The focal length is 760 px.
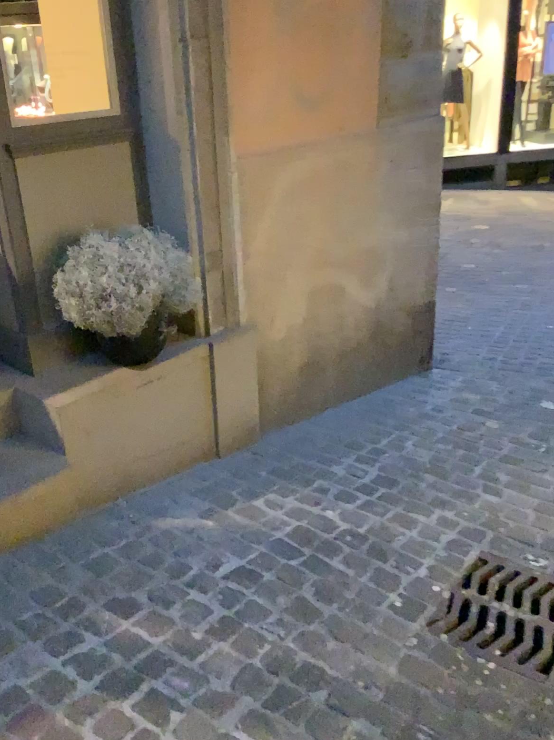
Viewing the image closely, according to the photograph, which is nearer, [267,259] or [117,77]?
[117,77]

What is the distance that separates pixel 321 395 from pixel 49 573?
1.64 meters

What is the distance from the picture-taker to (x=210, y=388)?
2.93 meters

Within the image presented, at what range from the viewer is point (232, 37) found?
2.61 metres

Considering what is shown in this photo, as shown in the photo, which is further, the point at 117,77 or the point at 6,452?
the point at 117,77

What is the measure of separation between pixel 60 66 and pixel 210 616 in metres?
2.07

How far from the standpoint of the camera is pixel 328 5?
291 centimetres

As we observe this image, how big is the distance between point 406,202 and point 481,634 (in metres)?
2.21

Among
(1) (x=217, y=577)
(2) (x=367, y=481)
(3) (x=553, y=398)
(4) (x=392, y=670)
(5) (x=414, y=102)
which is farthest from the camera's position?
(3) (x=553, y=398)

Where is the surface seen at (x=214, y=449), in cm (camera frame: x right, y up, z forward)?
(-25, -31, 302)

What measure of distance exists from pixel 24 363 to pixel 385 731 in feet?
5.50

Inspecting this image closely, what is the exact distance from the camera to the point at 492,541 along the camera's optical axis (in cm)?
262

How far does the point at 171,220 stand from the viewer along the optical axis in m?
2.80

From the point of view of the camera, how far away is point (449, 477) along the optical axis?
9.95ft

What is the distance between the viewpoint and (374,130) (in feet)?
11.1

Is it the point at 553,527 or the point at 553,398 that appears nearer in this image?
the point at 553,527

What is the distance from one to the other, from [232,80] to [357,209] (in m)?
0.96

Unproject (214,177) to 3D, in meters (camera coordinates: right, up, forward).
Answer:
(-0.22, 0.69, 2.69)

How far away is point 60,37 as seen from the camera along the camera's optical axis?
2832 mm

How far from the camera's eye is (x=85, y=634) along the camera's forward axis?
6.62 feet

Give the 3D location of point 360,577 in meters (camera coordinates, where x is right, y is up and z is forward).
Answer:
(0.26, -0.65, 2.37)

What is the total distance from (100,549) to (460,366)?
8.60 ft

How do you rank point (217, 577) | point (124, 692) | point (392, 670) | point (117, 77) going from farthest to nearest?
point (117, 77)
point (217, 577)
point (392, 670)
point (124, 692)
